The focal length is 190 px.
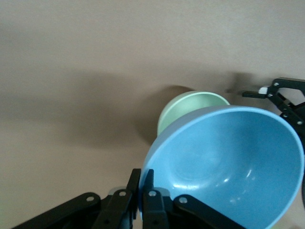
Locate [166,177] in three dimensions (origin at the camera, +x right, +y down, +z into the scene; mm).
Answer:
(13, 60, 184)

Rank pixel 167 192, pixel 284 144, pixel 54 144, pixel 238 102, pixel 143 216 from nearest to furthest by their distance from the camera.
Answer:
pixel 143 216 < pixel 167 192 < pixel 284 144 < pixel 54 144 < pixel 238 102

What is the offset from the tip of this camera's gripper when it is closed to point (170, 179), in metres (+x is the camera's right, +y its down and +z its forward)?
(0.027, 0.002, 0.023)

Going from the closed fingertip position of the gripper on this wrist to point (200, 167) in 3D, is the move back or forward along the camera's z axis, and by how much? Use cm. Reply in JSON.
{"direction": "forward", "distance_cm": 2.8}

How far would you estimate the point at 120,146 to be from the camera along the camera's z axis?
35.5cm

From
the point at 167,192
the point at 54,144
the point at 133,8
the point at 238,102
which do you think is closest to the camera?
the point at 167,192

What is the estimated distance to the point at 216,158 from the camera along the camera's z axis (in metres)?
0.191

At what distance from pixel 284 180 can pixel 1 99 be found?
374 millimetres

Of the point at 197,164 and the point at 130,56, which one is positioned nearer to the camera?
the point at 197,164

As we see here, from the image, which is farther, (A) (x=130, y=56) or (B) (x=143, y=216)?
(A) (x=130, y=56)

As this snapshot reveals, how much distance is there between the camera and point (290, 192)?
15.1 cm

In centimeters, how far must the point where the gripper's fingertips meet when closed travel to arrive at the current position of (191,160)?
5.8

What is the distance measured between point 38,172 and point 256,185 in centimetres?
35.9

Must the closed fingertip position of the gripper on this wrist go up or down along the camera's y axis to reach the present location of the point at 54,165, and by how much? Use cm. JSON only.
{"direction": "down", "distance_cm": 2.9}

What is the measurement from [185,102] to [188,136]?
6.06 inches

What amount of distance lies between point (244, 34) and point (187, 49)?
10.3cm

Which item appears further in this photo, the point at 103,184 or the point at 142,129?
the point at 103,184

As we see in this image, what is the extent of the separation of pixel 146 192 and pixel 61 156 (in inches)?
10.85

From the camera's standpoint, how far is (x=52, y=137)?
321 mm

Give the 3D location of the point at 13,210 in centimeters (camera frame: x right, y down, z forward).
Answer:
(-28.4, 18.9, 37.0)

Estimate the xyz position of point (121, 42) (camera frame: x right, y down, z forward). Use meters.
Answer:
(-0.049, -0.111, 0.280)

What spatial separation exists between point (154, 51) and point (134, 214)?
24.0 cm

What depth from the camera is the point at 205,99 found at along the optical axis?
0.312 m

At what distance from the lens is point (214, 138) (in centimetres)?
18.1

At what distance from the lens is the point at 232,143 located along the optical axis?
0.181m

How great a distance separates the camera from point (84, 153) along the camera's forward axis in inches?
13.64

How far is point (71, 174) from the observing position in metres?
0.360
